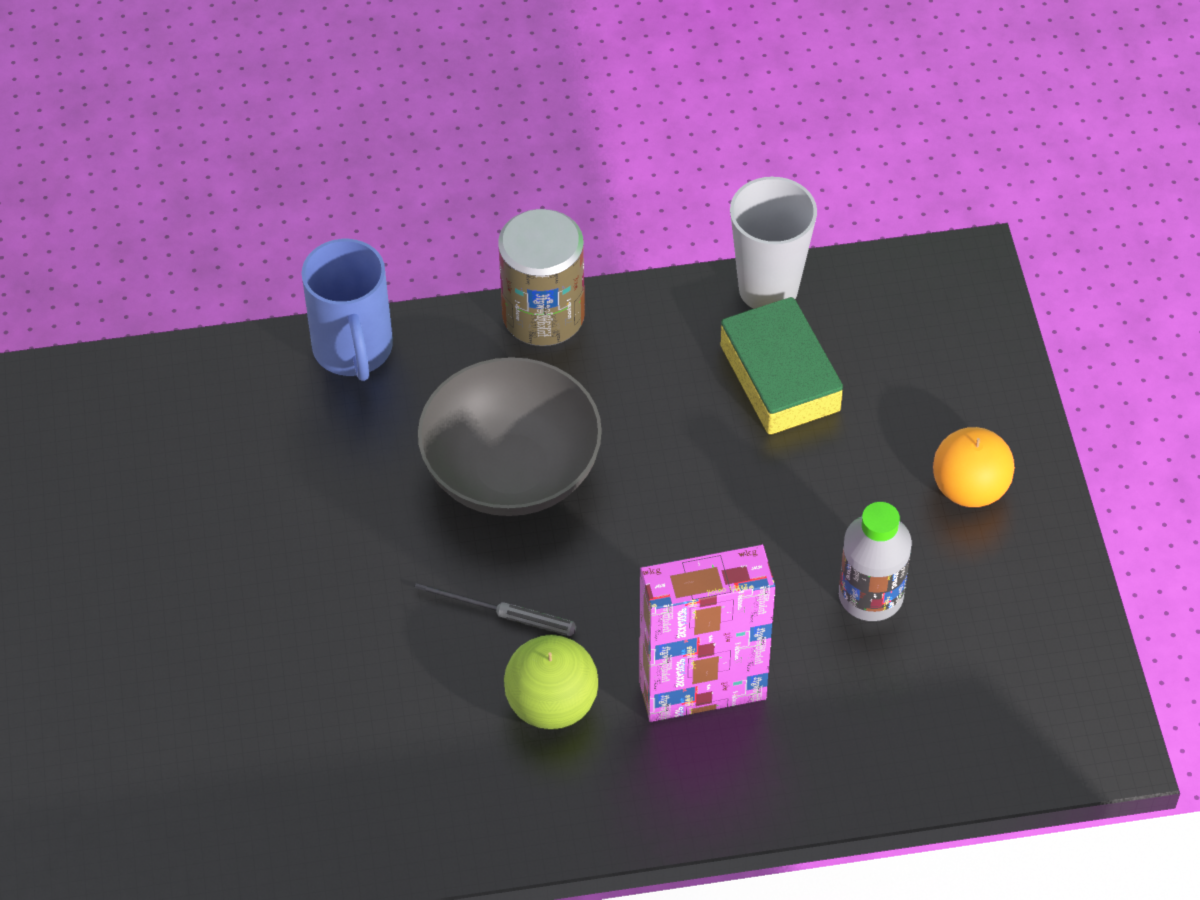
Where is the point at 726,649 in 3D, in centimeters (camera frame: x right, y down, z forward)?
(10.1, 15.9, 238.2)

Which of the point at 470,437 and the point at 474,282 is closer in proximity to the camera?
the point at 470,437

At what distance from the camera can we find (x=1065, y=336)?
3.50m

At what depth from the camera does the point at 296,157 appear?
12.031 ft

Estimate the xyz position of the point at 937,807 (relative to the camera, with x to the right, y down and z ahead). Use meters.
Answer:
(0.271, 0.287, 2.406)

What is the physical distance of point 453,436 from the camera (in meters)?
2.60

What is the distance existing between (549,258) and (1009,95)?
4.221 feet

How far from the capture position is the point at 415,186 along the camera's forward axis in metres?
3.64

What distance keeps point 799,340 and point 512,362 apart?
0.831 feet

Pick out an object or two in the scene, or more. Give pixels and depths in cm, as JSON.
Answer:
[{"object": "bowl", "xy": [509, 436], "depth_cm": 261.0}, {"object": "screwdriver", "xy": [515, 613], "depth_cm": 249.8}]

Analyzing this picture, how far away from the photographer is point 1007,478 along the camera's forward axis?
2.54m

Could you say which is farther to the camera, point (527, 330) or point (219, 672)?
point (527, 330)

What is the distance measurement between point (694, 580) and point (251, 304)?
4.396ft

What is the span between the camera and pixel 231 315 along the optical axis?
3530mm

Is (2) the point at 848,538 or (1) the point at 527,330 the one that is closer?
(2) the point at 848,538

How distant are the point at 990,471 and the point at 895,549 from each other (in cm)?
13.9

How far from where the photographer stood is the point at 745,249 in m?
2.62

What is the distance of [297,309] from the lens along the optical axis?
3.53 metres
